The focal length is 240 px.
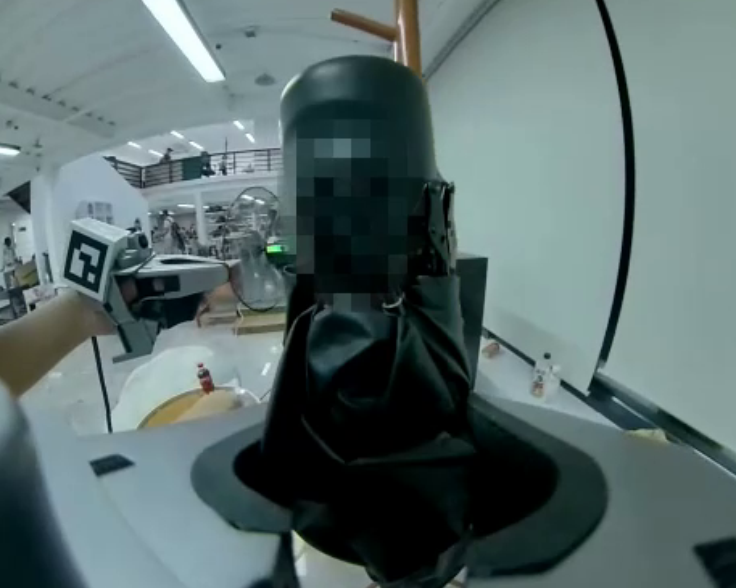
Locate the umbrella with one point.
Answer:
[363, 403]

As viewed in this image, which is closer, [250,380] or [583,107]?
[583,107]

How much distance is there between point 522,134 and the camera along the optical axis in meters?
0.910

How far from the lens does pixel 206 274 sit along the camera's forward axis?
0.861 feet

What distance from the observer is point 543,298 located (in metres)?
0.980

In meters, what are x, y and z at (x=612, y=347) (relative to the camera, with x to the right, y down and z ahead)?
(0.893, 0.213, 0.633)

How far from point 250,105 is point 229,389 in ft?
11.029

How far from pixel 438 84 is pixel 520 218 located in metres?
1.479

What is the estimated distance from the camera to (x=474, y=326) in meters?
0.897

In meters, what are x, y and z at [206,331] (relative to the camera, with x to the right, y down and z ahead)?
(-1.985, 0.466, 2.765)

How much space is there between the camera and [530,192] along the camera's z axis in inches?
37.53

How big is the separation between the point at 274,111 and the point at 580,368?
158.24 inches

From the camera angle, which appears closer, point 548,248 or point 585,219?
point 585,219

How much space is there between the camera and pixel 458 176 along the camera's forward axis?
1582mm

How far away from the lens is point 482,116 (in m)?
1.171

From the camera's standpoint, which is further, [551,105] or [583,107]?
[551,105]

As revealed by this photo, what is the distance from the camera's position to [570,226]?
2.523ft

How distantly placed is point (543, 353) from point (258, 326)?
2.705 meters
